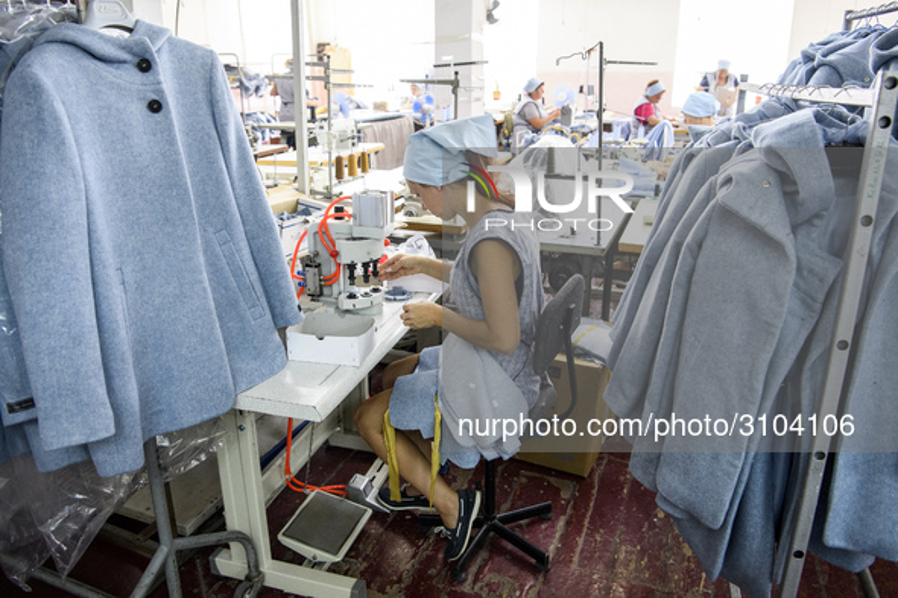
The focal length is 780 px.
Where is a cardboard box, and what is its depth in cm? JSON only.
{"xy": [582, 413], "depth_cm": 271.2}
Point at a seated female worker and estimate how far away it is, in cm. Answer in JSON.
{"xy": [468, 331], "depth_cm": 205.3}
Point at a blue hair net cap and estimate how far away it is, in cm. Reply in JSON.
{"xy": [449, 149], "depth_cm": 203.7}
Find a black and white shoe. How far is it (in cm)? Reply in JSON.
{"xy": [462, 524], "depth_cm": 227.7}
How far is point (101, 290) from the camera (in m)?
1.612
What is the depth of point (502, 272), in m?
1.988
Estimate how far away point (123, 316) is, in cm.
165.4
